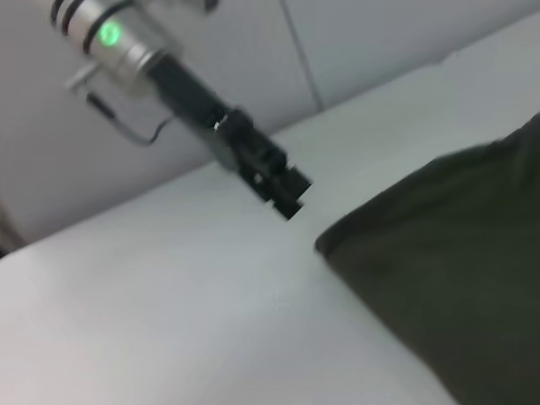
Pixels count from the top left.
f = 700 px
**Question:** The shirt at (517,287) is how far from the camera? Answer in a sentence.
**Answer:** Measured from the camera, the shirt at (517,287) is 443 millimetres away.

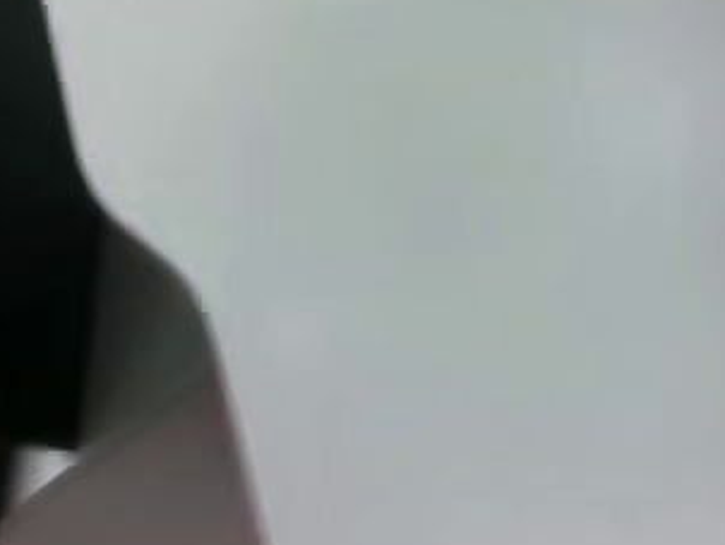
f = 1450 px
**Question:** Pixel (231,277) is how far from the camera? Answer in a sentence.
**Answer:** Measured from the camera, pixel (231,277) is 314 millimetres away.

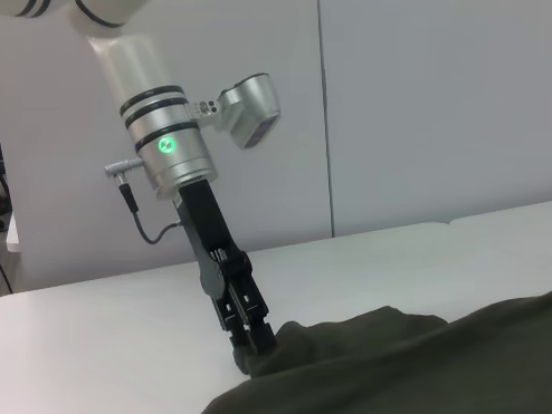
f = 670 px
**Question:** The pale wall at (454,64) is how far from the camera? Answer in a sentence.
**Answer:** Measured from the camera, the pale wall at (454,64) is 930 millimetres away.

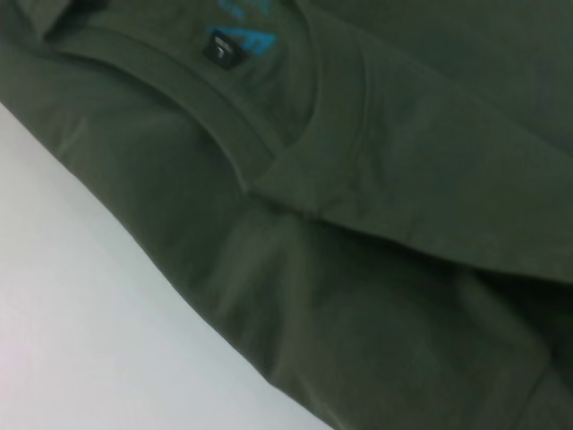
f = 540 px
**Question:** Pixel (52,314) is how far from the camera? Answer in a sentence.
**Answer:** Measured from the camera, pixel (52,314) is 224 millimetres away.

